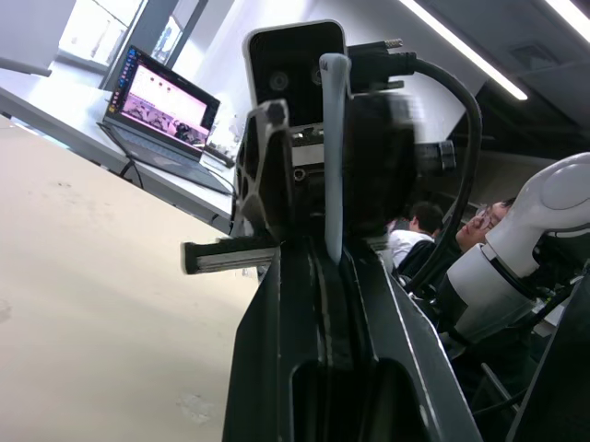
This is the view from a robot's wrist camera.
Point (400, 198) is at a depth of 9.9 cm.
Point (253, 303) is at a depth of 6.8 cm.
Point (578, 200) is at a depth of 24.6 cm.
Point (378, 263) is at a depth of 7.3 cm.
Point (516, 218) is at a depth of 27.9 cm.
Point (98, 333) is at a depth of 25.7 cm.
